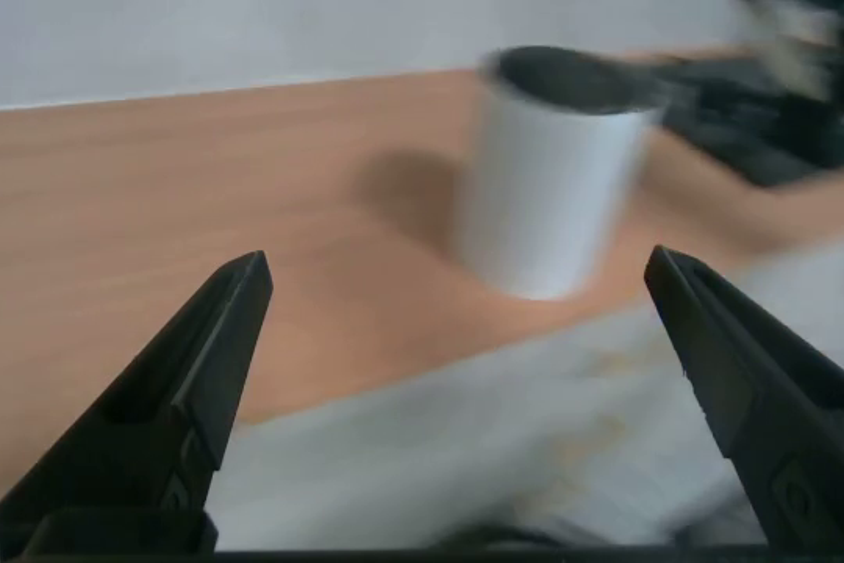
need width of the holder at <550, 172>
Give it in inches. Side to side, the width of the holder at <550, 172> is about 5.3in.
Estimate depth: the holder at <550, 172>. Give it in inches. The range from the camera to the holder at <550, 172> is 16.3in.
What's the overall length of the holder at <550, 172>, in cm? Along its longest axis, the holder at <550, 172> measures 22.7cm.
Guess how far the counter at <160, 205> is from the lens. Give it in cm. Measured from the camera, the counter at <160, 205> is 56.1cm away.
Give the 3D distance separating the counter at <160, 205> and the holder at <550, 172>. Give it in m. The counter at <160, 205> and the holder at <550, 172> are 0.425m apart.
